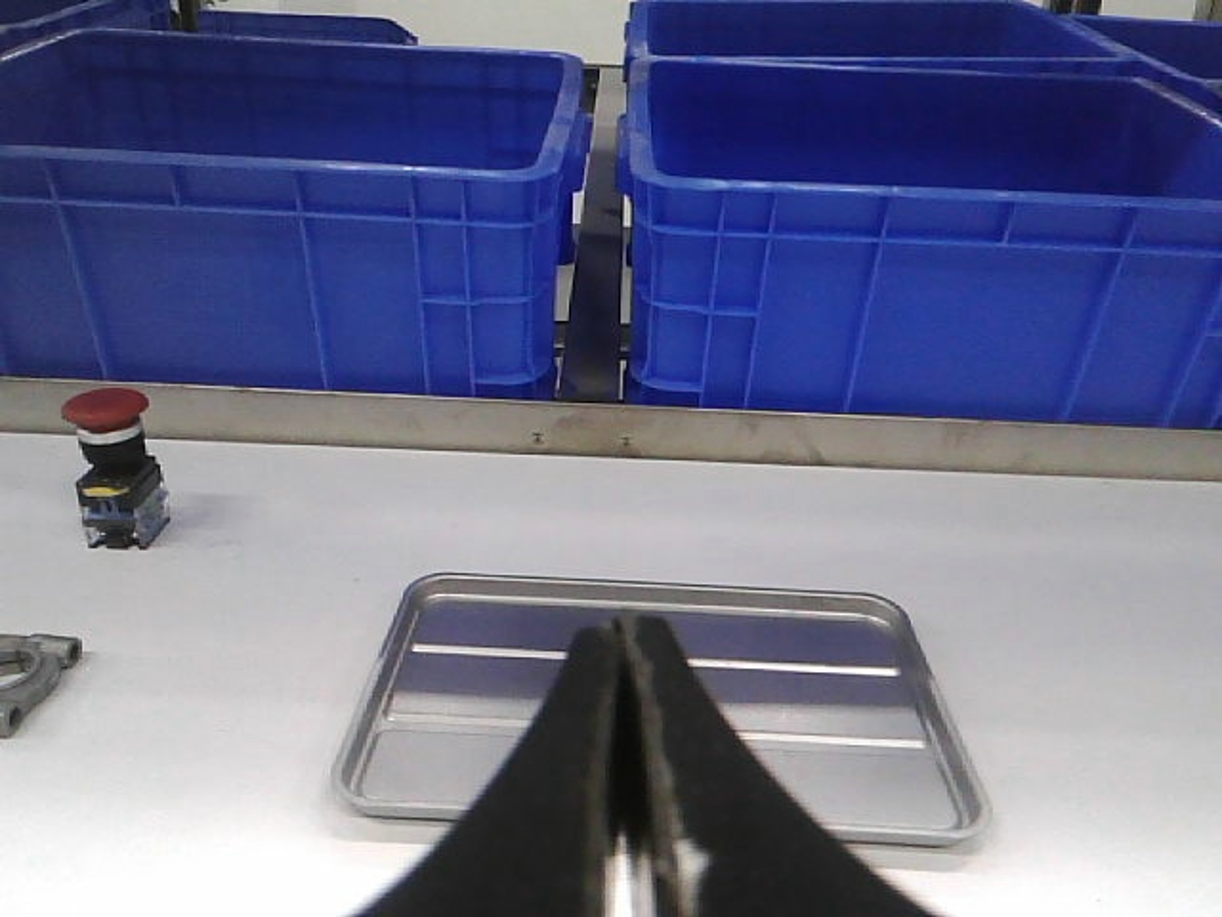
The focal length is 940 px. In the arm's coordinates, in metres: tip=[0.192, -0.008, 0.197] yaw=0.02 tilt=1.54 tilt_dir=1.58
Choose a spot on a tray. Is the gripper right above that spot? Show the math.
Tray: at (802, 767)
Going straight down, the gripper lands: below the image
Error right in the image ≈ 0.080 m
Error up in the image ≈ 0.193 m
Image right, in the arm's axes = (cos(yaw), sin(yaw)) = (cos(0.02), sin(0.02)) = (1.000, 0.020)
Image up, in the arm's axes = (-sin(yaw), cos(yaw)) = (-0.020, 1.000)
Move = error right · image right + error up · image up = 0.080 · (1.000, 0.020) + 0.193 · (-0.020, 1.000) = (0.076, 0.195) m
Goal = tip + move = (0.192, -0.008) + (0.076, 0.195) = (0.268, 0.187) m
Length of the move = √(0.076² + 0.195²) = 0.209 m
Lined up (within 0.02 m)? 0.209 ≥ 0.02, so no
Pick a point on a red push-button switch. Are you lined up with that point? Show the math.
Red push-button switch: at (113, 465)
Going straight down, the gripper lands: below the image
Error right in the image ≈ -0.242 m
Error up in the image ≈ 0.333 m
Image right, in the arm's axes = (cos(yaw), sin(yaw)) = (cos(0.02), sin(0.02)) = (1.000, 0.020)
Image up, in the arm's axes = (-sin(yaw), cos(yaw)) = (-0.020, 1.000)
Move = error right · image right + error up · image up = -0.242 · (1.000, 0.020) + 0.333 · (-0.020, 1.000) = (-0.249, 0.328) m
Goal = tip + move = (0.192, -0.008) + (-0.249, 0.328) = (-0.057, 0.320) m
Length of the move = √((-0.249)² + 0.328²) = 0.412 m
Lined up (within 0.02 m)? 0.412 ≥ 0.02, so no
